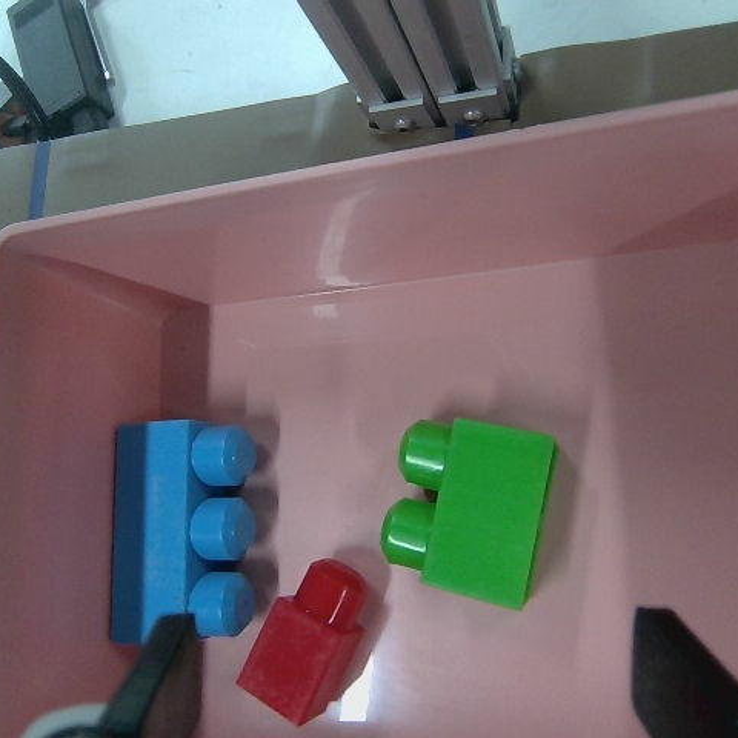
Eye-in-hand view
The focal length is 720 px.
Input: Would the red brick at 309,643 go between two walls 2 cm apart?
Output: No.
